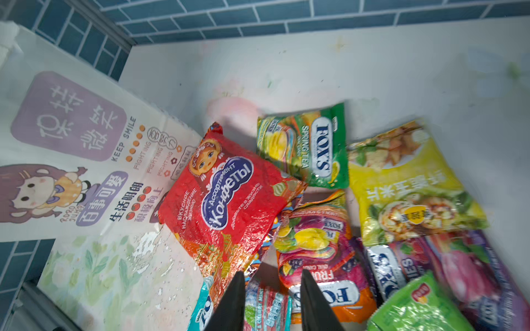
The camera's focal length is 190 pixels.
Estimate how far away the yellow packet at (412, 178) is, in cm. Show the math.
Real size ≈ 14.8 cm
Opposite edges: (400, 126), (425, 235)
Apparent size = √((425 - 400)² + (235 - 126)²) = 112 px
Distance from the camera = focal length × real size / apparent size = 190 × 14.8 / 112 = 25.1 cm
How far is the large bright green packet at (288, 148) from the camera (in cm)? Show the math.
Real size ≈ 14.9 cm
Opposite edges: (257, 151), (345, 145)
Apparent size = √((345 - 257)² + (151 - 145)²) = 88 px
Distance from the camera = focal length × real size / apparent size = 190 × 14.9 / 88 = 32.2 cm
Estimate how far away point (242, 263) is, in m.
0.255
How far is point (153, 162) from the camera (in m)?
0.309
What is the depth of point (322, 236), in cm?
26.1
